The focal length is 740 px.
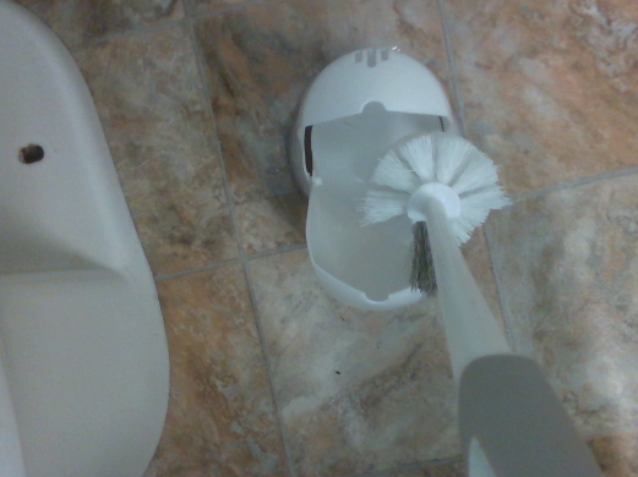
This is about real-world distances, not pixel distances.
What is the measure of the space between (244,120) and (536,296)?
27.0cm

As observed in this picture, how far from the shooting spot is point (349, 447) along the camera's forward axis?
1.965 ft

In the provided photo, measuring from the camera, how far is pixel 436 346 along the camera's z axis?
590 millimetres

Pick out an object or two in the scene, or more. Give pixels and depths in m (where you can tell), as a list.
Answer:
- brush [432,192]
- tiles [594,278]: 0.574 m
- open holder [367,174]

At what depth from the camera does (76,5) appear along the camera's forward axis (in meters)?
0.603

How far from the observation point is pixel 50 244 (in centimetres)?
59.5

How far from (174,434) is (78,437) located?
0.365 ft

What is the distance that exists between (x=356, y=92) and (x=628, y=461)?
1.240ft

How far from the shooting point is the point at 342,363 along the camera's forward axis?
1.959ft

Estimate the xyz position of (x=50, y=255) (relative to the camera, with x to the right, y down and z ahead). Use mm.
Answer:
(-211, 13, 594)

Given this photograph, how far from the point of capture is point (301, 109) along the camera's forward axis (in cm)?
43.6

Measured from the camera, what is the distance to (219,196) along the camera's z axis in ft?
1.969

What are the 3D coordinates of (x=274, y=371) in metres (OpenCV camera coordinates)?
(-0.036, 0.108, 0.601)

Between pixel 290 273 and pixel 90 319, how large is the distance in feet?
0.514

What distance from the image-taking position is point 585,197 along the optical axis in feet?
1.877
